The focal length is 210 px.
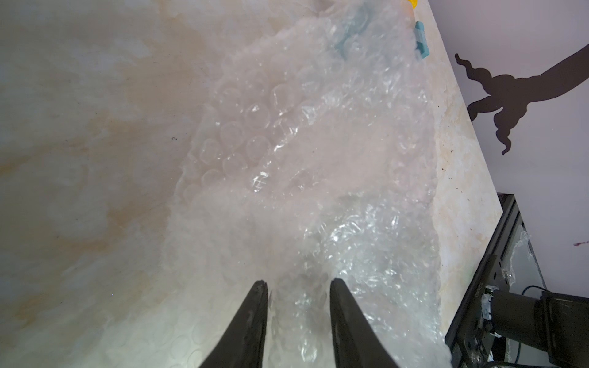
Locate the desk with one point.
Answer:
(79, 127)

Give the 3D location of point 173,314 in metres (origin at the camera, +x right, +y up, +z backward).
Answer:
(-0.082, -0.085, -0.137)

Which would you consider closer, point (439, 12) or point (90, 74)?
point (90, 74)

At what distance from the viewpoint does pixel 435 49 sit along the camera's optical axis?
1.365 feet

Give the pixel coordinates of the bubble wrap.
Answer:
(286, 143)

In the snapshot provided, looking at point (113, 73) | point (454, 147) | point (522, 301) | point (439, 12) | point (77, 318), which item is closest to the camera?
point (77, 318)

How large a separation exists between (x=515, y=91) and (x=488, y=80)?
0.053 metres

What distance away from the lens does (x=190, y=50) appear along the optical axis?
166 mm

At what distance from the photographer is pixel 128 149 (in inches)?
5.37

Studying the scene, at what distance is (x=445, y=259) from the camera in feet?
1.038

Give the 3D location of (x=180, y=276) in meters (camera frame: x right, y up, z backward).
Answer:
(-0.080, -0.063, -0.142)

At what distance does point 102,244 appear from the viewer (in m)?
0.124

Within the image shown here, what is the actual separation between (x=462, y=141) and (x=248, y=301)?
0.494m

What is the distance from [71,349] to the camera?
112 millimetres

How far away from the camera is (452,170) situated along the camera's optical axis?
0.372m

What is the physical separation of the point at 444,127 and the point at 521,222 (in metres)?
0.348

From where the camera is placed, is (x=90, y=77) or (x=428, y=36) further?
(x=428, y=36)

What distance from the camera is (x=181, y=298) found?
0.460 ft

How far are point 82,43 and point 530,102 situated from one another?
69.3 centimetres
